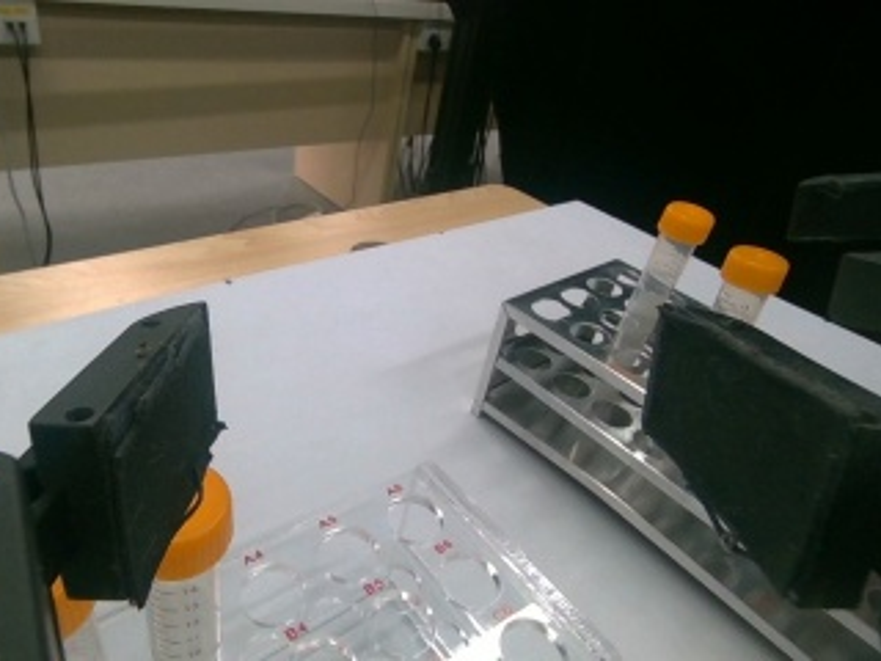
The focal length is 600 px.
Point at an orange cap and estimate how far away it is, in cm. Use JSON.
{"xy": [199, 543], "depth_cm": 11.1}
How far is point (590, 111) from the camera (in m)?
1.244
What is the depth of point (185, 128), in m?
1.489
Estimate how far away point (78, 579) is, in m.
0.066
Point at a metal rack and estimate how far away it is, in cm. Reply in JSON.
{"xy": [565, 400], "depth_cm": 27.8}
